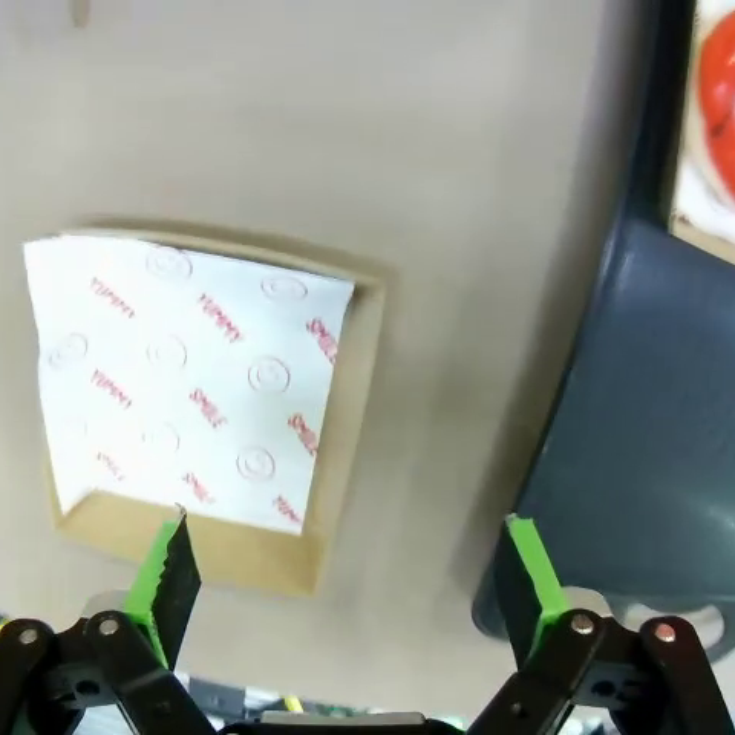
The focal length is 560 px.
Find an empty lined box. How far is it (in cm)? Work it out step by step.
Position in the image: (357, 398)
Edges: (37, 374), (361, 428)
Size in pixels = sqrt((361 - 37)**2 + (428 - 374)**2) = 328 px
True size ~ 14.1 cm
Distance = focal length * true size / size in pixels = 560 * 14.1 / 328 = 24.1 cm
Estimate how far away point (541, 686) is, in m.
0.073
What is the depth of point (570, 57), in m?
0.182
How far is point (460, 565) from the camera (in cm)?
26.9
